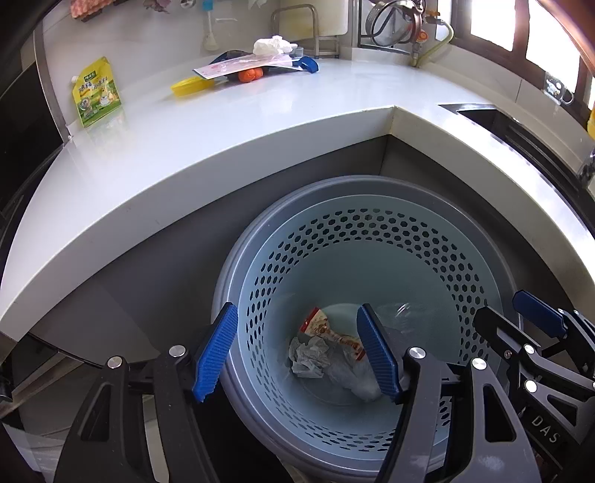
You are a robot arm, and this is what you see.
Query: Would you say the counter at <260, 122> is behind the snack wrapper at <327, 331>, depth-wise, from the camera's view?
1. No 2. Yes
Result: 1. No
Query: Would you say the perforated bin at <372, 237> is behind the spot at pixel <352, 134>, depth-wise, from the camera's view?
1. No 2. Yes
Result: 2. Yes
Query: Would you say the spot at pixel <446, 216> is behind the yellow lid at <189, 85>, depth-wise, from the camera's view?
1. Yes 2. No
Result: 2. No
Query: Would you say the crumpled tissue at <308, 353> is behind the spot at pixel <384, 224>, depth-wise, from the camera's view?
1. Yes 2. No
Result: 1. Yes
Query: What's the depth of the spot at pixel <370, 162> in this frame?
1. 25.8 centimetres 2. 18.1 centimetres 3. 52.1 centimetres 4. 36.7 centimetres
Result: 1. 25.8 centimetres
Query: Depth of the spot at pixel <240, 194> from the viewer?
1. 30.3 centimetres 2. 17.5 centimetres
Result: 2. 17.5 centimetres
